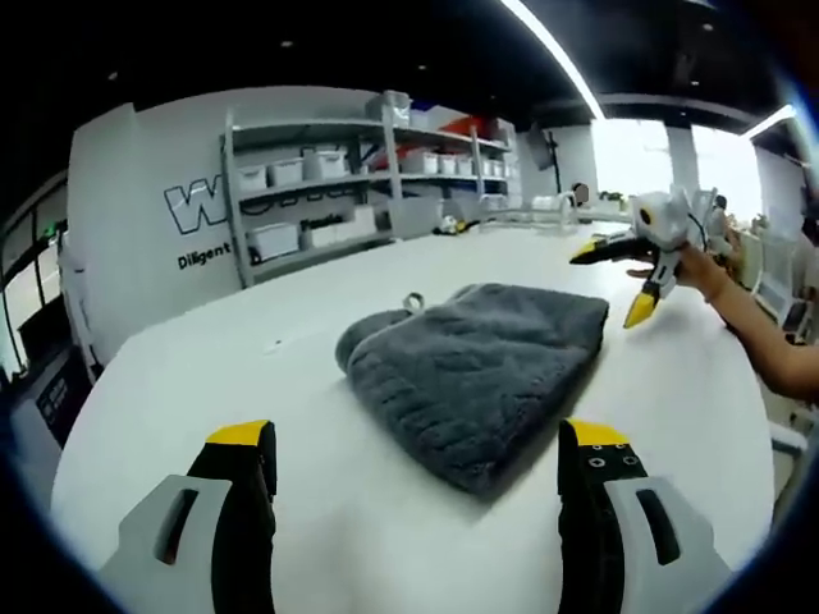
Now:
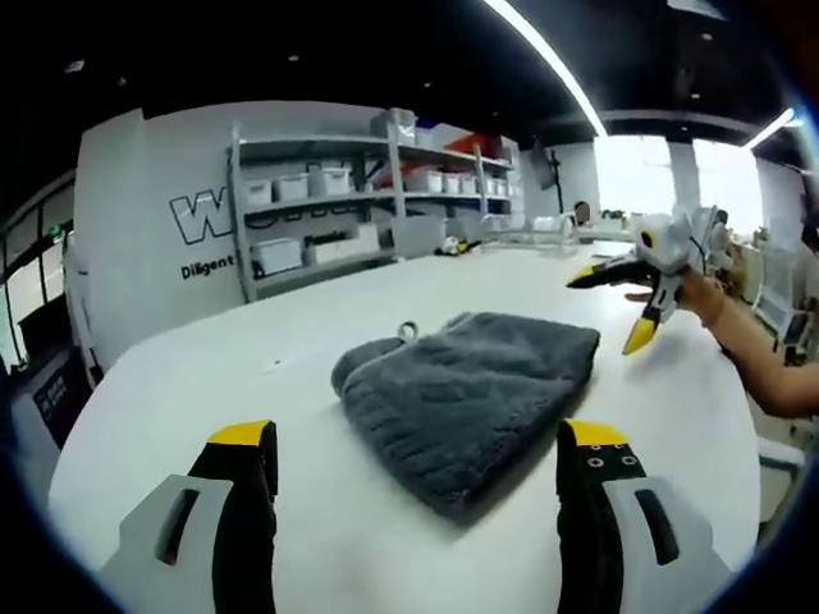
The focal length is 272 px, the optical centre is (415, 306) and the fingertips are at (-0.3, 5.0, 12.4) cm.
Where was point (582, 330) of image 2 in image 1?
[591, 300]
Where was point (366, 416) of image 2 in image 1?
[376, 388]
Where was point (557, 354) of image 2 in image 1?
[567, 325]
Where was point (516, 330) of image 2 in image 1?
[526, 300]
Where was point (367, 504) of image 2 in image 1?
[378, 484]
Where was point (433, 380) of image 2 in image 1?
[446, 349]
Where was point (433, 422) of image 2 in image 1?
[447, 393]
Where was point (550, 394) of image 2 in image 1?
[566, 362]
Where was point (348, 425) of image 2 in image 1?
[356, 401]
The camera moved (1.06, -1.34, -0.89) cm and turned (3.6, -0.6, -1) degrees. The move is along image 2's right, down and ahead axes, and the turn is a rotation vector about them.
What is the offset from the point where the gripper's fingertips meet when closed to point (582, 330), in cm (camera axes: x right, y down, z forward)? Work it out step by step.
Match in image 1: (591, 300)
Lens distortion: too large to triangulate
Estimated depth ≈ 25.3 cm
Right of the camera ≈ 18.0 cm
Down from the camera ≈ 2.7 cm
From the fingertips = (right, down, depth) − fingertips = (18.0, 2.7, 25.3) − (-0.3, 5.0, 12.4) = (18.3, -2.3, 12.9) cm
Is that point where the fingertips would close? no
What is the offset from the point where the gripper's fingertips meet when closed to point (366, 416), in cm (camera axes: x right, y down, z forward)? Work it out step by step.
Match in image 1: (376, 388)
Lens distortion: too large to triangulate
Estimated depth ≈ 19.5 cm
Right of the camera ≈ -3.8 cm
Down from the camera ≈ 8.5 cm
From the fingertips = (right, down, depth) − fingertips = (-3.8, 8.5, 19.5) − (-0.3, 5.0, 12.4) = (-3.5, 3.5, 7.1) cm
Is that point where the fingertips would close? no
